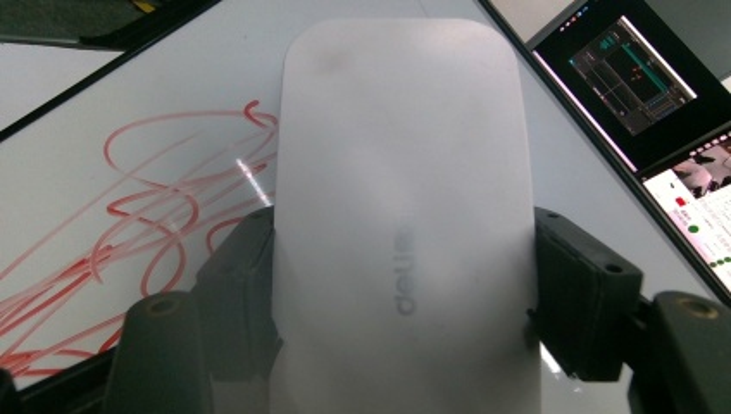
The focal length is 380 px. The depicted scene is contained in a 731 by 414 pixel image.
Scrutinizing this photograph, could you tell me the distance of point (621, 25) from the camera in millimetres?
1248

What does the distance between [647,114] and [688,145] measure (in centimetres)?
15.9

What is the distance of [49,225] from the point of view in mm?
118

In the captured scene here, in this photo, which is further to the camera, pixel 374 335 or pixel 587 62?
pixel 587 62

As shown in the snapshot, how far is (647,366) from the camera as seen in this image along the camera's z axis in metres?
0.062

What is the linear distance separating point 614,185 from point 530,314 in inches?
2.53

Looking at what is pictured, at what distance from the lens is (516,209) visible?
0.283 ft

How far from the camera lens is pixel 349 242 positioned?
0.085 meters

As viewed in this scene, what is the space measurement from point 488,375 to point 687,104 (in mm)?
1564

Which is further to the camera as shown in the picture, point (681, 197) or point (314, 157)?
point (681, 197)

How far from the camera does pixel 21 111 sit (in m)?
0.259

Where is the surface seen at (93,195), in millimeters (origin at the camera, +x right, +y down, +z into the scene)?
(-87, -3, 119)

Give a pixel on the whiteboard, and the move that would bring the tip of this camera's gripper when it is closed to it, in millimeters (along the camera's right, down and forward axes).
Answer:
(112, 104), offset (-92, -40, 10)

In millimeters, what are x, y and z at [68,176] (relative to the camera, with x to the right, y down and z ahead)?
(-96, -10, 120)

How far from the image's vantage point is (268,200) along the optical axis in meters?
0.119

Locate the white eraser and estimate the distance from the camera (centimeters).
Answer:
(406,214), 8.6 centimeters

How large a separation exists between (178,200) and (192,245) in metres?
0.015

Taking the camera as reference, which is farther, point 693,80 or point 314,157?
point 693,80

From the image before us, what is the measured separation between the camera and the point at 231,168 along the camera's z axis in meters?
0.119

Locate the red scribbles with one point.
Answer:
(145, 214)
